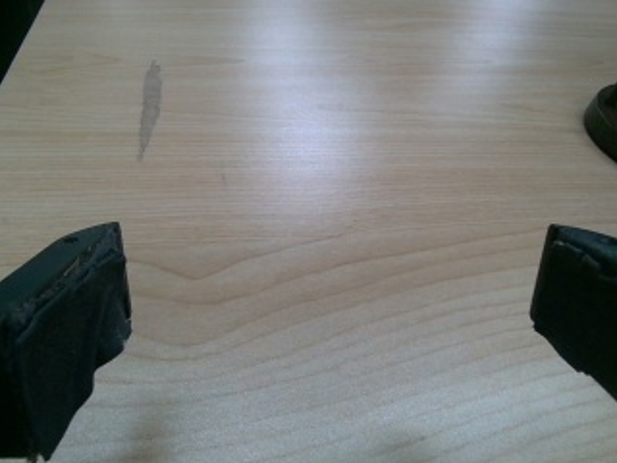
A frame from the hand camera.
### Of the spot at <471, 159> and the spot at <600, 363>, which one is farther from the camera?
The spot at <471, 159>.

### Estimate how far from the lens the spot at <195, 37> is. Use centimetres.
27.1cm.

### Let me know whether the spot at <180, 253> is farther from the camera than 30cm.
No.

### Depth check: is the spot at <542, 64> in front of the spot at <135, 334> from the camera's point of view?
No.

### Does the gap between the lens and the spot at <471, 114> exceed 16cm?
Yes.

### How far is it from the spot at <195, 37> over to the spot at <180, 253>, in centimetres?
18.4cm.

